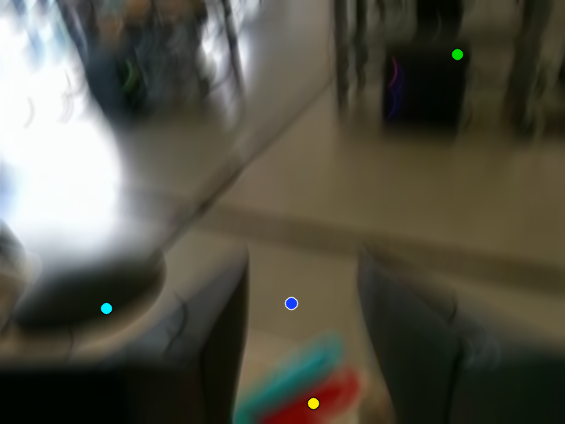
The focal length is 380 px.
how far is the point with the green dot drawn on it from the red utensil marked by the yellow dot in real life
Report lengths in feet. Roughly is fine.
8 feet
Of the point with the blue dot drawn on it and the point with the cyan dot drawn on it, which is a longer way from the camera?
the point with the blue dot drawn on it
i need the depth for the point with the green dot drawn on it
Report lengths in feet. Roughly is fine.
7 feet
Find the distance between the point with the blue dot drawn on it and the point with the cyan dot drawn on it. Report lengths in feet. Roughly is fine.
4 feet
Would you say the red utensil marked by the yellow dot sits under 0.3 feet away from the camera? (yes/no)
no
